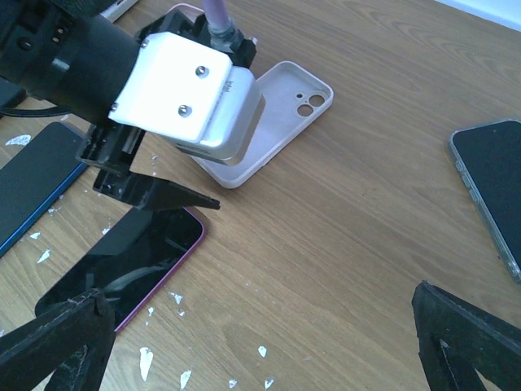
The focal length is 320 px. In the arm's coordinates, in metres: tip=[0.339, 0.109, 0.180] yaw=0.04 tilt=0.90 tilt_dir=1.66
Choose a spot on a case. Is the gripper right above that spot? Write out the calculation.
Case: pixel (507, 257)
Where the gripper would land: (276, 331)
Gap right in the picture ~ 0.184 m
Gap up in the picture ~ 0.052 m
Picture right, in the arm's axes = (cos(yaw), sin(yaw)) = (cos(0.04), sin(0.04)) = (0.999, 0.040)
Picture up, in the arm's axes = (-sin(yaw), cos(yaw)) = (-0.040, 0.999)
Move = gap right * picture right + gap up * picture up = 0.184 * (0.999, 0.040) + 0.052 * (-0.040, 0.999) = (0.182, 0.059) m
Target = tip + move = (0.339, 0.109) + (0.182, 0.059) = (0.521, 0.168) m
Length of the move = sqrt(0.182**2 + 0.059**2) = 0.191 m
Lined up (within 0.02 m)? 0.191 >= 0.02, so no
